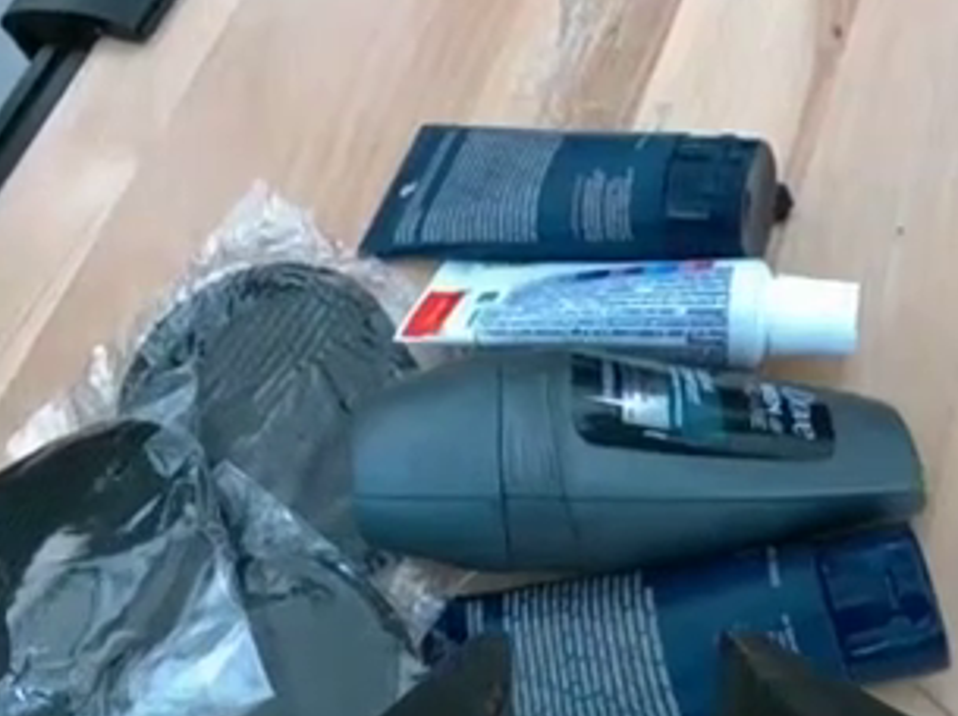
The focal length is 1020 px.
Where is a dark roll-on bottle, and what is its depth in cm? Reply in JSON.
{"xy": [639, 453], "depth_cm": 18.7}
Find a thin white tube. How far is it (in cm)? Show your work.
Location: (623, 312)
Endpoints: (406, 315), (855, 315)
Span in the image = 855 - 406 = 449 px
Real span ≈ 10.2 cm
Distance from the camera = focal length · real span / span in the image = 1020 · 10.2 / 449 = 23.2 cm
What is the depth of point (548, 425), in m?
0.186
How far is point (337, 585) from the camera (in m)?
0.215
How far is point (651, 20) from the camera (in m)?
0.285
